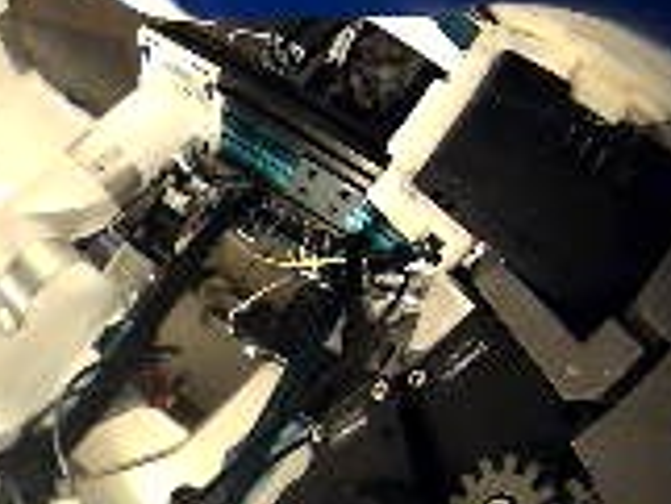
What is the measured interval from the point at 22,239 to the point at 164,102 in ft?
0.722

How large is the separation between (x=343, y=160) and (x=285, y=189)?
4.86 inches

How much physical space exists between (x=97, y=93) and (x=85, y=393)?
3001 mm

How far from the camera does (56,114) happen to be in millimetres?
2229

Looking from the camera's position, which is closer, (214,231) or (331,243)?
(214,231)

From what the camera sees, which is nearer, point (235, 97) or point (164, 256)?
point (235, 97)

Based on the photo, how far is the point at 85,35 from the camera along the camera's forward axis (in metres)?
1.500

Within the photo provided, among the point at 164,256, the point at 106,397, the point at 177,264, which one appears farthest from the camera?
the point at 164,256

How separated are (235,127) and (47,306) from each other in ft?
0.933

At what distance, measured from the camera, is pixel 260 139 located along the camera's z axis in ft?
1.185

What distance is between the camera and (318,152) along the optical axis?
1.110ft

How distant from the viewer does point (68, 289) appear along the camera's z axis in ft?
0.734

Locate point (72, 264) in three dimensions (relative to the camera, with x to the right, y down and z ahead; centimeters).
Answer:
(-23.2, 2.5, 23.3)

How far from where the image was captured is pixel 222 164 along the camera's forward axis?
1.456 ft

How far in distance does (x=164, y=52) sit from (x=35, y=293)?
295 mm

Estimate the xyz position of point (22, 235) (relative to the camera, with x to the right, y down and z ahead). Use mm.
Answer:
(-286, 5, 213)

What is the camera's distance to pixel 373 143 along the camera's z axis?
0.326m

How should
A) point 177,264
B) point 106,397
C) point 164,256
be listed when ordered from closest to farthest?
1. point 106,397
2. point 177,264
3. point 164,256

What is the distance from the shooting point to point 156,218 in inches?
20.24

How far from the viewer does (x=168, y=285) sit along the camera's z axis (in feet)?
1.023

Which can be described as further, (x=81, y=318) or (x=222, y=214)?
(x=222, y=214)

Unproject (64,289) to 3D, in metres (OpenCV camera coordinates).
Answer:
(-0.229, 0.047, 0.221)

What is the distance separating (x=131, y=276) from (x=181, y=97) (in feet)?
1.069
